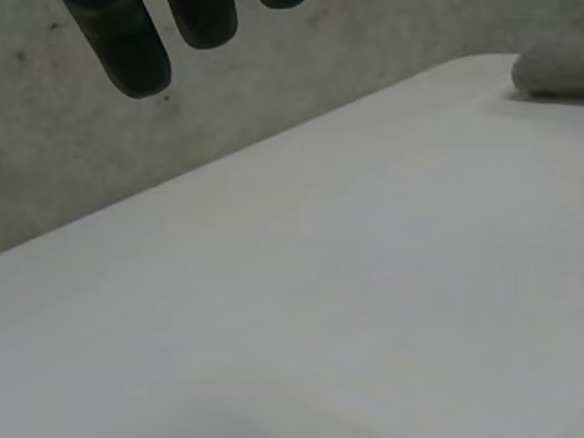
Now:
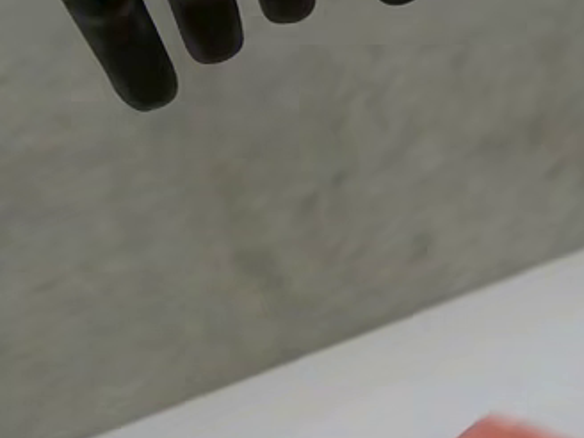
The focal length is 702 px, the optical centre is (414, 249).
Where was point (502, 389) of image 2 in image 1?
[245, 257]
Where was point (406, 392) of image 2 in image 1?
[144, 268]
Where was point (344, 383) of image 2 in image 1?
[78, 263]
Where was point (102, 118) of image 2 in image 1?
out of view
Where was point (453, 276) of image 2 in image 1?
[209, 137]
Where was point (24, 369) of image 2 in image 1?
out of view
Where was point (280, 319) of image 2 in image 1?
[1, 195]
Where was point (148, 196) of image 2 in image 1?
out of view
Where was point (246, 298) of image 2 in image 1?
out of view
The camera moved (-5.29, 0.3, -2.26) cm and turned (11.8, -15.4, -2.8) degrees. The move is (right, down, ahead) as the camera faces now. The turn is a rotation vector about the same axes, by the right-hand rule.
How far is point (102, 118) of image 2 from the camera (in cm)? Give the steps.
Match in image 1: out of view, so can't triangulate
Depth by eye ≈ 61.4 cm
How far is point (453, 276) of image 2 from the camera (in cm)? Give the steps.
Match in image 1: (209, 137)
Lens distortion: small
Corrected for the turn = (209, 137) rotated by (-11.8, 15.4, 2.8) degrees = (407, 280)
Shift in x = 407 - 453 = -46 px
Pixels from centre = 407 - 414 = -7 px
Depth = (focal length * move right - pixels from centre * move ahead) / shift = (702 * (-5.29) - (-7) * (-2.26)) / (-46) = (-3713.58 - 15.82) / (-46) = -3729.4 / (-46) = 81.1 cm
